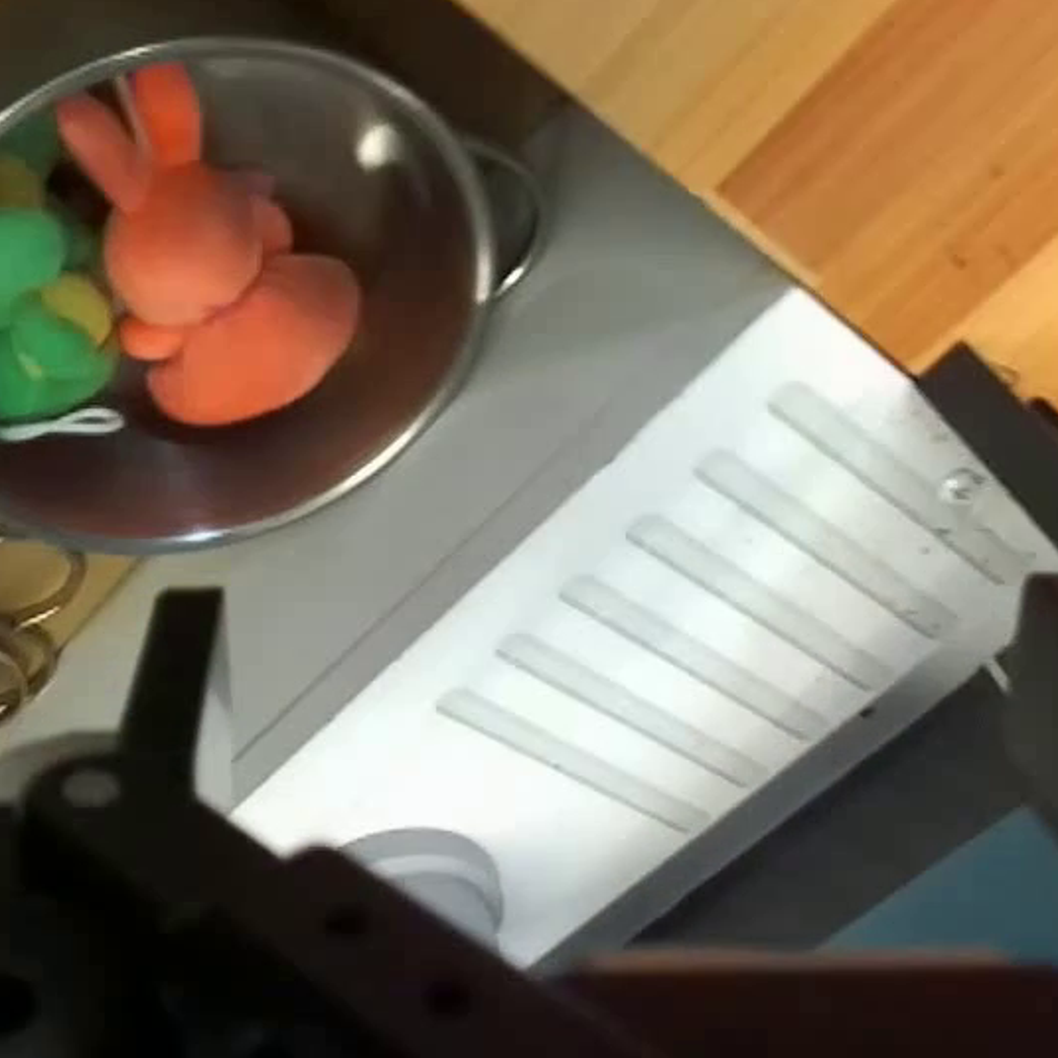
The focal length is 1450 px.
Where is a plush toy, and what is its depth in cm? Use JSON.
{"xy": [243, 310], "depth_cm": 30.7}
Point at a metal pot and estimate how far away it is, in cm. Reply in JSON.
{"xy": [156, 488], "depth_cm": 31.6}
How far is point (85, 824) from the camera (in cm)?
10.4
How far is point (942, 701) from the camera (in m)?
0.321
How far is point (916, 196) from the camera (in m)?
0.240
